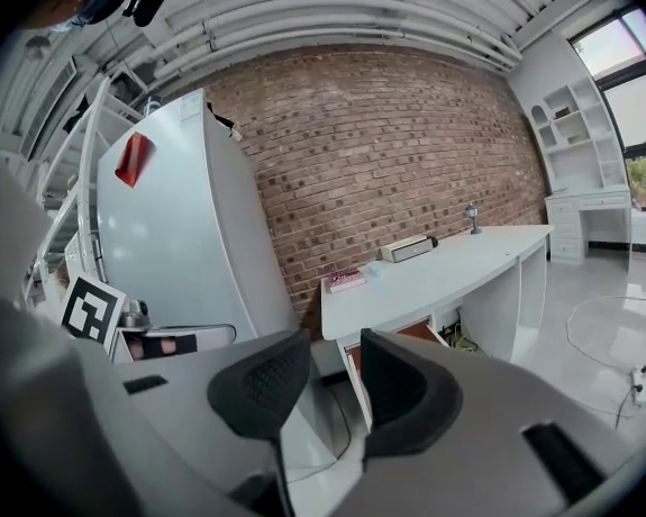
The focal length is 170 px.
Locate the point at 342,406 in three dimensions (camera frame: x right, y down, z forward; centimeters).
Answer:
(10.9, 94.1, 89.8)

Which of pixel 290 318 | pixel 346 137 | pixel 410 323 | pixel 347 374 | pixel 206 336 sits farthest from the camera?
pixel 347 374

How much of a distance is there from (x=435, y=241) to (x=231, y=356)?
3.423ft

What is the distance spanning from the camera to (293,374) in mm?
96

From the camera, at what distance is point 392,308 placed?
1.494 ft

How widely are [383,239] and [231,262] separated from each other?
860 mm

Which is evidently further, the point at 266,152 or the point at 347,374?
the point at 347,374

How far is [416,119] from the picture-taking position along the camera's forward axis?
911mm

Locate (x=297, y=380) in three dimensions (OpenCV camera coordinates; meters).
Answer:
(-0.017, 0.080, 0.100)

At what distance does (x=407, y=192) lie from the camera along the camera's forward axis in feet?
3.19

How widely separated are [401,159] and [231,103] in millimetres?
1230

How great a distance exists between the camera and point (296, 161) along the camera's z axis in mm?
917

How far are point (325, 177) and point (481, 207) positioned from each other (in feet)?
4.14

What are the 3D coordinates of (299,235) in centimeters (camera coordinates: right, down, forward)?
(-13.6, -13.2, 96.9)

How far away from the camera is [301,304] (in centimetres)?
101.9

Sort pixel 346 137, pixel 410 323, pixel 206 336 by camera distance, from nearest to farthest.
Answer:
pixel 206 336, pixel 410 323, pixel 346 137

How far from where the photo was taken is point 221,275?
0.37 meters

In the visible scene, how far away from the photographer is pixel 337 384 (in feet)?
3.46

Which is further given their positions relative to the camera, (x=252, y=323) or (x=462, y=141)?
(x=462, y=141)

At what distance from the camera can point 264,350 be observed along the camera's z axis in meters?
0.08

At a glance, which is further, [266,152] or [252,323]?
[266,152]

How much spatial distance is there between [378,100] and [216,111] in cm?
114.3

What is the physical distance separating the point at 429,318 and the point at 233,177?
0.82m
